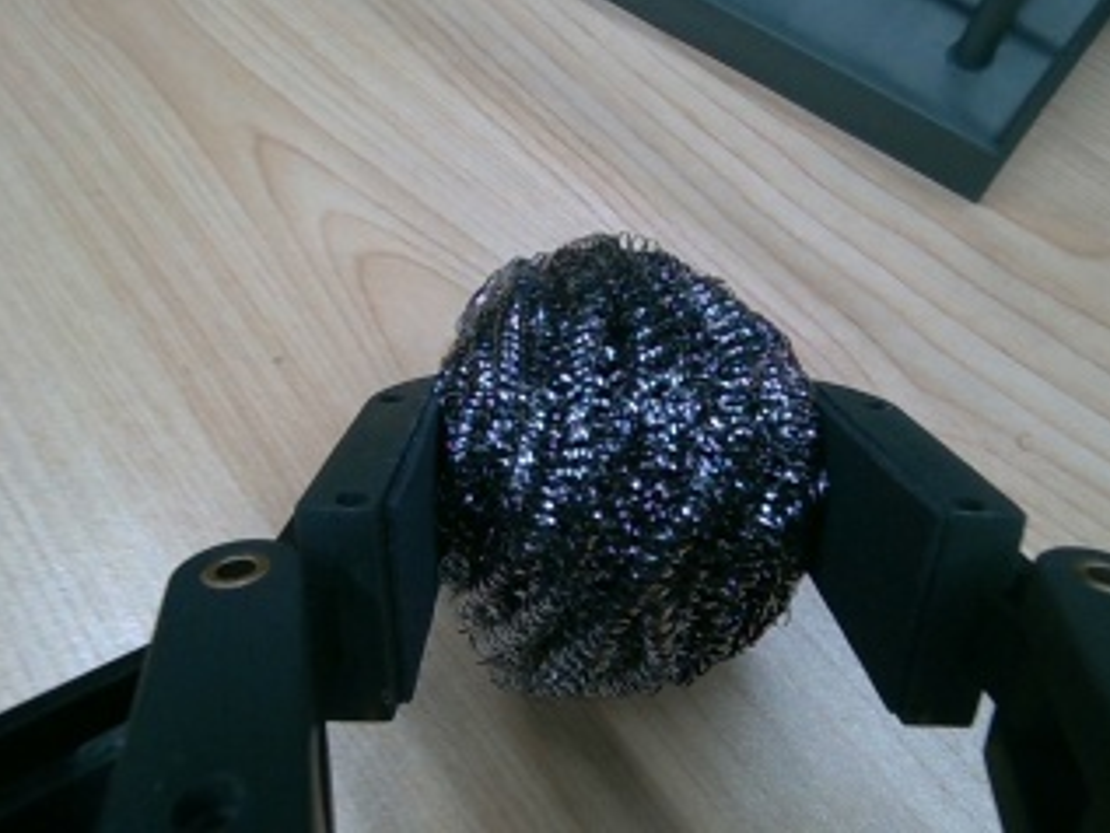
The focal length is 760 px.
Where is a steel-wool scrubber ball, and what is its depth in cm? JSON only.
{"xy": [632, 456], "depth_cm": 7.8}
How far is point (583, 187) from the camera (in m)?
0.170
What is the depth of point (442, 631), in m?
0.121
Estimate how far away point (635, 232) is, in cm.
16.4
